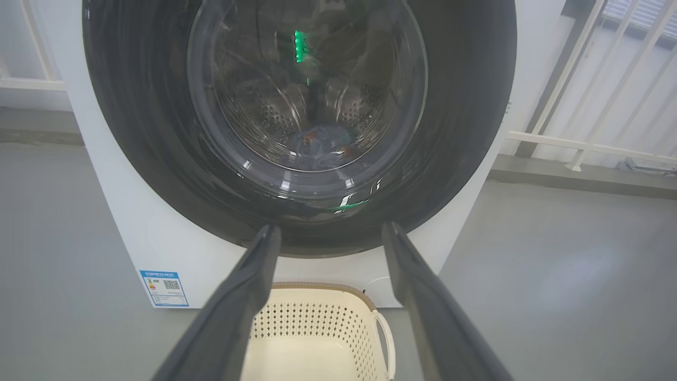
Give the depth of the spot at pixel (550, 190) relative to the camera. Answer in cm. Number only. 125
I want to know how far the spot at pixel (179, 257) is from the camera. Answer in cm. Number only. 43
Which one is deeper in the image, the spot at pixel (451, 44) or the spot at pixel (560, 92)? spot at pixel (560, 92)
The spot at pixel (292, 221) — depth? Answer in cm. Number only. 38
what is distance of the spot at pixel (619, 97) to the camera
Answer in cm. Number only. 112
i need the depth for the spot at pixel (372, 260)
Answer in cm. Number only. 48
